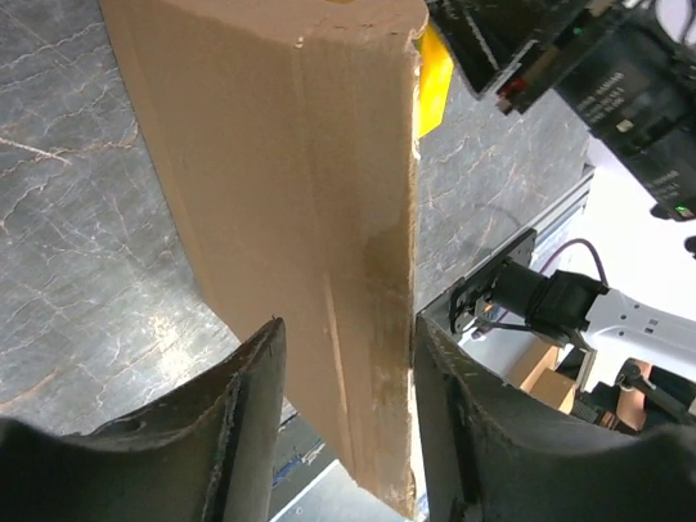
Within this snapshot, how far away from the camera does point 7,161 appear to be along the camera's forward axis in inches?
8.54

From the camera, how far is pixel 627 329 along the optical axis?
0.527 m

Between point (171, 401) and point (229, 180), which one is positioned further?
point (229, 180)

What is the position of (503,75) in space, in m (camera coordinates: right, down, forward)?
(0.088, -0.105, 0.282)

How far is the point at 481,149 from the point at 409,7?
0.423 m

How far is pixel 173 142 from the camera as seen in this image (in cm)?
22.8

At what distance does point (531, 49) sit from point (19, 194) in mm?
257

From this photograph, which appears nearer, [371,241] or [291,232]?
[371,241]

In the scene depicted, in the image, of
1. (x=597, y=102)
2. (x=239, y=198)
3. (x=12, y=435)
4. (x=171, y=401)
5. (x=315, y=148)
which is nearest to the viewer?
(x=12, y=435)

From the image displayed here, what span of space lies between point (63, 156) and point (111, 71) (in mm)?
45

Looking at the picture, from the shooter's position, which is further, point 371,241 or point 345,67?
point 371,241

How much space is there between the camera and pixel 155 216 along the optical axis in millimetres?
279

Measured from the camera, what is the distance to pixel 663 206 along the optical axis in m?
0.274

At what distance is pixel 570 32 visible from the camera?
242 millimetres

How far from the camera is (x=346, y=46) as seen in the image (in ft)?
0.370

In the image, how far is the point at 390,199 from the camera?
12.4 centimetres

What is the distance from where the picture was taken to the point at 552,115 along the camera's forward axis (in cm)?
61.7

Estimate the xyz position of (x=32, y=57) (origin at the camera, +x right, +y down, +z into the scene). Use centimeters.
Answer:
(-13.0, -8.4, 20.8)

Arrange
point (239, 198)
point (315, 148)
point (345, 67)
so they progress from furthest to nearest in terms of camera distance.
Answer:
point (239, 198), point (315, 148), point (345, 67)

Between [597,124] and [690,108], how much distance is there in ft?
0.138

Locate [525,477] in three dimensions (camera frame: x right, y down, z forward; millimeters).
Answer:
(17, 20, 47)

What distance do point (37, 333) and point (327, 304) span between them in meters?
0.173

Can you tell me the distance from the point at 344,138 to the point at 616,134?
202mm
